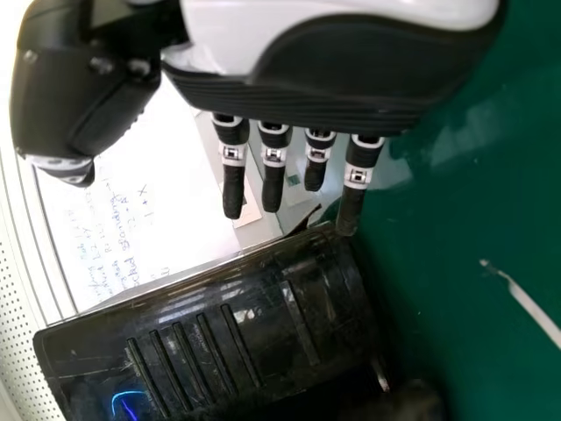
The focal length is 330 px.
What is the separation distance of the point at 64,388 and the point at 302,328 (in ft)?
0.59

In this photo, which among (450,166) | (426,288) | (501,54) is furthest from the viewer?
(426,288)

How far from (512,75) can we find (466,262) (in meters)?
0.08

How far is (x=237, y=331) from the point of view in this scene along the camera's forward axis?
0.685 feet

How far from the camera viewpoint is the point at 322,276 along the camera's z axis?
8.96 inches

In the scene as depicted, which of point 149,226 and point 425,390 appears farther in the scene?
point 149,226

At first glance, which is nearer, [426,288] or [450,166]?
[450,166]

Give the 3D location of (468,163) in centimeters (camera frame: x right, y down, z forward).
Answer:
(6.3, -1.6, 11.7)

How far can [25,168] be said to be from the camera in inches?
23.18

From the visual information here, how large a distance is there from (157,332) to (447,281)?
18.2 centimetres

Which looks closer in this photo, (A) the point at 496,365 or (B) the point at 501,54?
(B) the point at 501,54

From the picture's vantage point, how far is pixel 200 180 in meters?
0.68

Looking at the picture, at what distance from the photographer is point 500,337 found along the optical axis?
126 millimetres

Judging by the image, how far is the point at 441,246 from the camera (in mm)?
150

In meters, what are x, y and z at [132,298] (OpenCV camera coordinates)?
(-0.119, 0.065, 0.204)

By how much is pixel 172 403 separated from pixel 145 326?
0.184ft

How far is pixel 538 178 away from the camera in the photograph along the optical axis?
0.09 meters

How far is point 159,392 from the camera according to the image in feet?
0.62

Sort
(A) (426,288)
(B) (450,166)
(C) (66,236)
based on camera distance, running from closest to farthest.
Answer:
1. (B) (450,166)
2. (A) (426,288)
3. (C) (66,236)

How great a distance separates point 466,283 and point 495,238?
0.04 metres

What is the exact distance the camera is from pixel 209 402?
19.5 centimetres

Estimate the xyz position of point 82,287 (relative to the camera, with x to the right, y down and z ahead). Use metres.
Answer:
(-0.467, 0.172, 0.586)

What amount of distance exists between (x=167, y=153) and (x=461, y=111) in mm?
673
